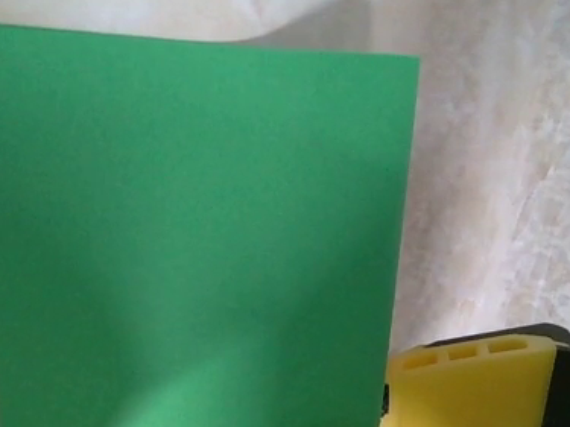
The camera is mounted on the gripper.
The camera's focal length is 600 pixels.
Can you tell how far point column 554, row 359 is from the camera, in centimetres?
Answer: Roughly 15.6 centimetres.
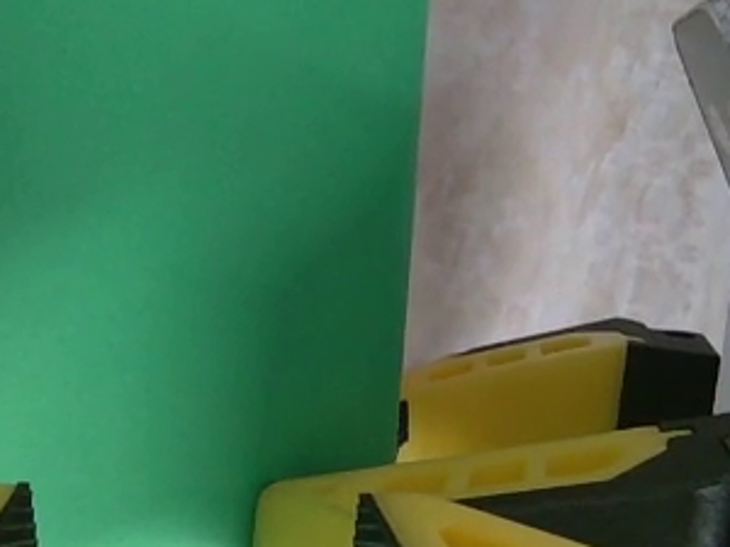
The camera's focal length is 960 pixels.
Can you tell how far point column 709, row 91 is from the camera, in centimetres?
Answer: Roughly 16.9 centimetres.
